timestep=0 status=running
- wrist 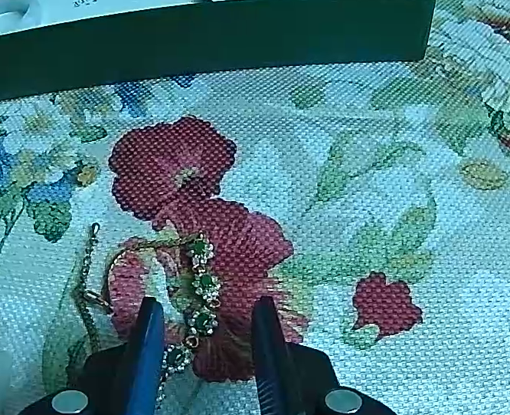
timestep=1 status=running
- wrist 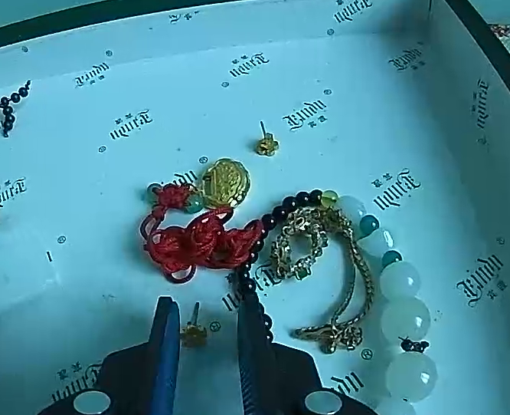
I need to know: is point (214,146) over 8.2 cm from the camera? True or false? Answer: true
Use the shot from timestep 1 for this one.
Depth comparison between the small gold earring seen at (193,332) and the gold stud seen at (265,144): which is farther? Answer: the gold stud
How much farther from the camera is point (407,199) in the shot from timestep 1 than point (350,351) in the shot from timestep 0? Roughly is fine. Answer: 3 cm
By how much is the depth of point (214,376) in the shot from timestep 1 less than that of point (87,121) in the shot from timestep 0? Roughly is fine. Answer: 6 cm
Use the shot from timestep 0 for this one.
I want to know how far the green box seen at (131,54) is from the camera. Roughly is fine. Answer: 19 cm
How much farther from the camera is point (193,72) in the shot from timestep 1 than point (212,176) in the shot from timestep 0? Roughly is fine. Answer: 4 cm
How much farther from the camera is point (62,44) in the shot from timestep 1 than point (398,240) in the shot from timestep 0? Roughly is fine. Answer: 6 cm
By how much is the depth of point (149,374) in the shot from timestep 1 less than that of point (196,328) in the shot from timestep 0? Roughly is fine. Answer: 4 cm
